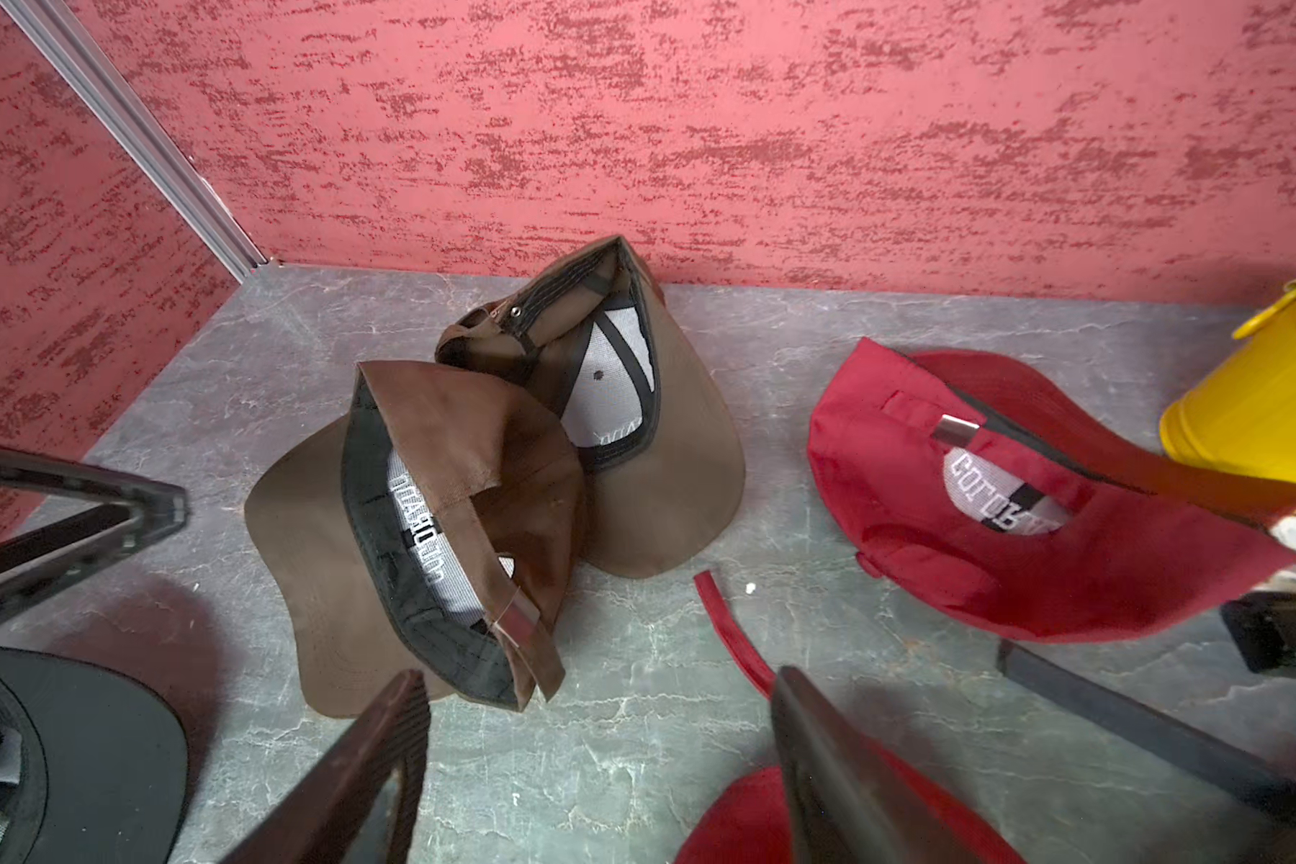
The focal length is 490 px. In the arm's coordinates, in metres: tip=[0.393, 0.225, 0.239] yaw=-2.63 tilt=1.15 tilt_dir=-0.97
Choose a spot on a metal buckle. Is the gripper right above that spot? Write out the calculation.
Metal buckle: at (515, 620)
Spot straight below the gripper: (672, 791)
Error right in the picture ≈ -0.063 m
Error up in the picture ≈ 0.056 m
Picture right, in the arm's axes = (cos(yaw), sin(yaw)) = (cos(-2.63), sin(-2.63)) = (-0.872, -0.490)
Picture up, in the arm's axes = (-sin(yaw), cos(yaw)) = (0.490, -0.872)
Move = error right * picture right + error up * picture up = -0.063 * (-0.872, -0.490) + 0.056 * (0.490, -0.872) = (0.082, -0.018) m
Goal = tip + move = (0.393, 0.225) + (0.082, -0.018) = (0.475, 0.207) m
Length of the move = sqrt(0.082^2 + (-0.018)^2) = 0.084 m
Lined up (within 0.02 m)? 0.084 >= 0.02, so no
